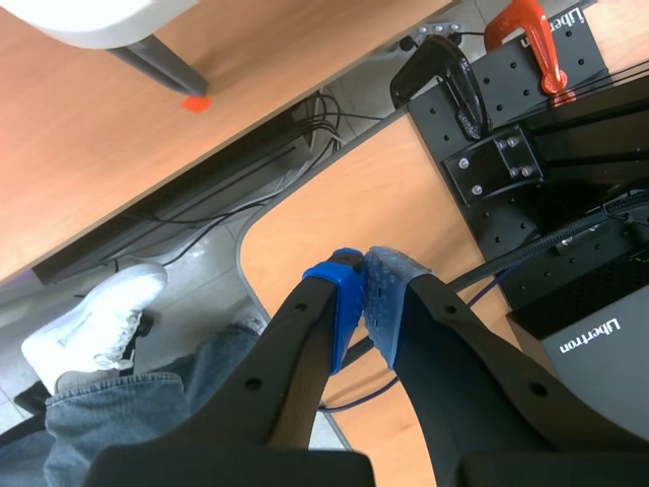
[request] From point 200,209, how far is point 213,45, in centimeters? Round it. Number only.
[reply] 34
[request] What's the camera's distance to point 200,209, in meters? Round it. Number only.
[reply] 0.70
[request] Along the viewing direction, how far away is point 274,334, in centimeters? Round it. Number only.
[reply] 8
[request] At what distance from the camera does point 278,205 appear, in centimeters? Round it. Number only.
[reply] 42
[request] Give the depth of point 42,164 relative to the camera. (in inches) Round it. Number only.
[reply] 17
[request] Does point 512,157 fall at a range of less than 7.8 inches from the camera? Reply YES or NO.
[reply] NO
